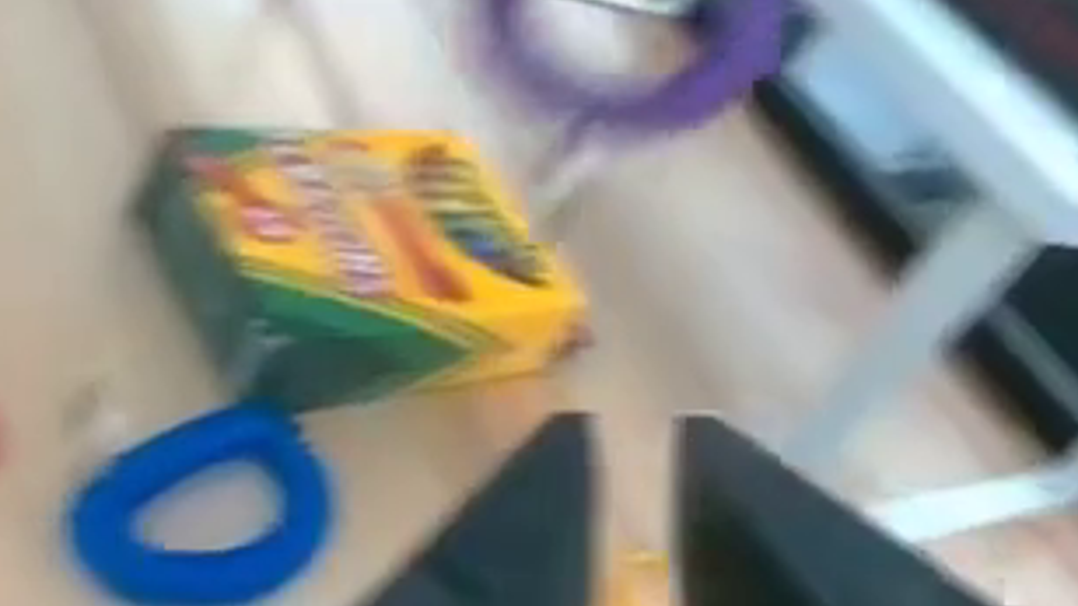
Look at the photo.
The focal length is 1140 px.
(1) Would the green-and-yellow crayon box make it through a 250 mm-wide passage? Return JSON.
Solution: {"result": true}
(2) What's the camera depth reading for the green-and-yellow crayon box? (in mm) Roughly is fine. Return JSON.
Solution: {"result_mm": 274}
